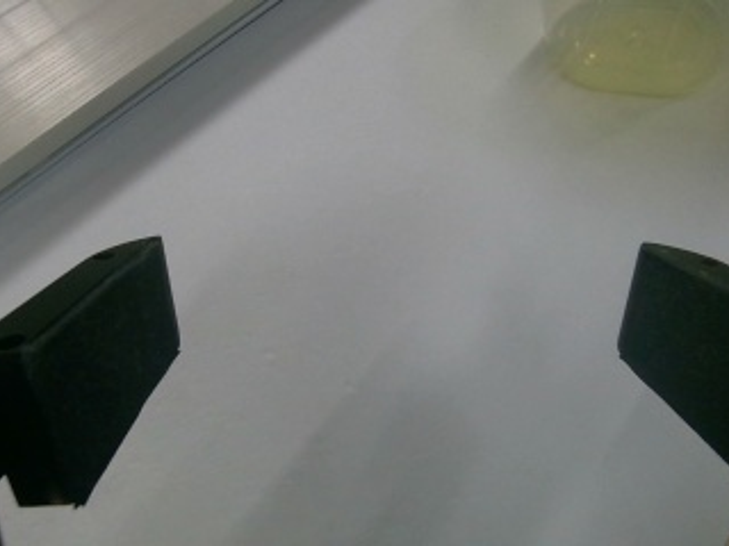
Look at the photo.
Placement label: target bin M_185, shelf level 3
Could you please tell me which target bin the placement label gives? Bin M_185
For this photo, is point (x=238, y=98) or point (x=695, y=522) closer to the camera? Point (x=695, y=522)
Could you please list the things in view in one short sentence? A pale surface, two dark gripper fingers, a ridged silvery panel and a translucent yellowish object are in view.
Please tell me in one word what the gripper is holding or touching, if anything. Nothing
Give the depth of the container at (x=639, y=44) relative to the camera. 21 cm
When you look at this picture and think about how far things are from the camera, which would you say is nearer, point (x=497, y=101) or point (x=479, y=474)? Point (x=479, y=474)
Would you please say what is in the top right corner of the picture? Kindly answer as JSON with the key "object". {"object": "translucent object with a yellowish base"}
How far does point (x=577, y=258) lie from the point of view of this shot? 16 cm
